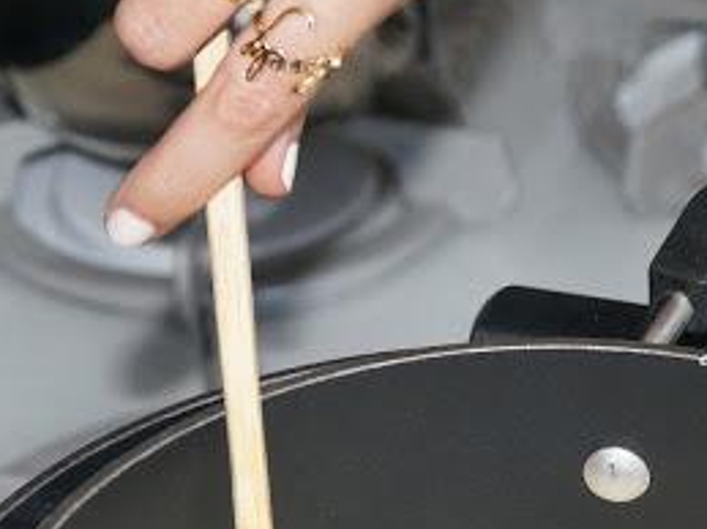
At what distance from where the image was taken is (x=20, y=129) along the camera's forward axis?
1090 millimetres

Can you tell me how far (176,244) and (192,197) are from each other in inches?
15.8

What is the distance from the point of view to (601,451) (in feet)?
2.18

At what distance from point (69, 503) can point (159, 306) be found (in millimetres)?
419

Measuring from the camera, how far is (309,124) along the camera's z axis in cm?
100

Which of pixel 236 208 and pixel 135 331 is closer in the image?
pixel 236 208

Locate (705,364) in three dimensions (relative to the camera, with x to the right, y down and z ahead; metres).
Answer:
(0.08, 0.02, 0.64)

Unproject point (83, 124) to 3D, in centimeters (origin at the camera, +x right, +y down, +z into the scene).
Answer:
(-10, -5, 99)

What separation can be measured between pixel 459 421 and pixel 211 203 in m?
0.09

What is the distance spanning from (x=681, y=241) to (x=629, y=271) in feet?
1.10

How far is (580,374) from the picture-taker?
2.14ft

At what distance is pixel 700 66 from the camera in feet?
3.69

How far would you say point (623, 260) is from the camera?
3.40 feet

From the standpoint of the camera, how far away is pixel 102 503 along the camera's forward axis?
61 centimetres

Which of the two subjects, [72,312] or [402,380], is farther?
[72,312]

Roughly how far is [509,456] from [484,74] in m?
0.50

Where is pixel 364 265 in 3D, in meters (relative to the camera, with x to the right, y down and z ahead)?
(0.00, 0.00, 1.02)

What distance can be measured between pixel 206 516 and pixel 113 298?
0.38 m

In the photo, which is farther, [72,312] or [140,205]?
[72,312]

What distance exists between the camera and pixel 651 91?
112 cm

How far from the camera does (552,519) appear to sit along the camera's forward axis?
2.25 ft
